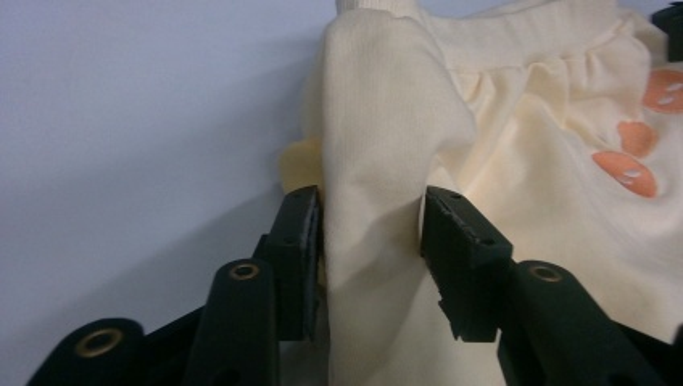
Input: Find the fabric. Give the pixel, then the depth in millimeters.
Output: (379,184), 93 millimetres
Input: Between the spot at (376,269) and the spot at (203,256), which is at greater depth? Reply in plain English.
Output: That's the spot at (203,256).
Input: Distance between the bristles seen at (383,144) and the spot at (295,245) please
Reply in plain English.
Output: I can't tell, because I don't see any bristles.
